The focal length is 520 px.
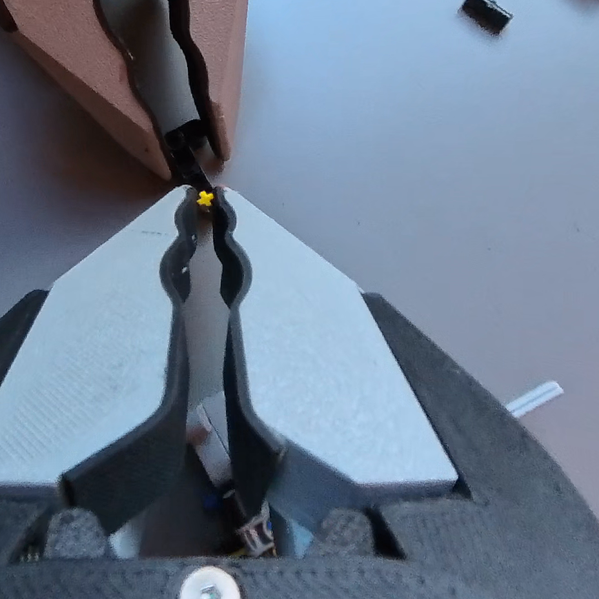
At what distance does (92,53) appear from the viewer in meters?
0.123

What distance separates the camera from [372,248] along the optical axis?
17.4 cm

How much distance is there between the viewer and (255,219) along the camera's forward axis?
0.383ft

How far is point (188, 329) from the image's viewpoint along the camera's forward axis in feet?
0.551

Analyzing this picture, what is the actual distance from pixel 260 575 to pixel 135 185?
0.141 m

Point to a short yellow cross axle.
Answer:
[204, 197]

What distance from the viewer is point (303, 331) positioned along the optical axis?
9.0 cm

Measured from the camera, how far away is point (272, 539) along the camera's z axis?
0.485 feet

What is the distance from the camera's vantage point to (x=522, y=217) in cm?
17.9

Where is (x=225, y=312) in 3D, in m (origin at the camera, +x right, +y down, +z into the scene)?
(-0.026, 0.003, 0.169)

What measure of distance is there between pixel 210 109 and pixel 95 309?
3.31 inches

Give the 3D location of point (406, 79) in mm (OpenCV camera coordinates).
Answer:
(34, -75, 177)

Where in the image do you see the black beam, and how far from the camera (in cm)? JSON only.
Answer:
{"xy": [186, 150], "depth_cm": 16.1}

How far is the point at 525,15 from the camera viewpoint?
181 mm
